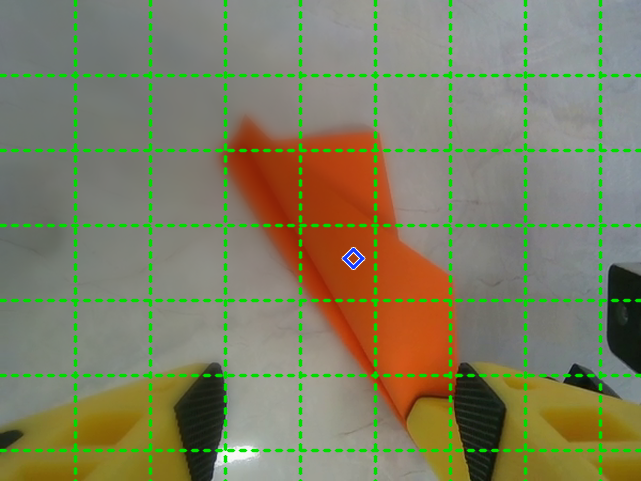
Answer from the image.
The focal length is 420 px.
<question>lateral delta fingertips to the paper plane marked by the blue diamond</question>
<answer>Right 6 millimeters</answer>
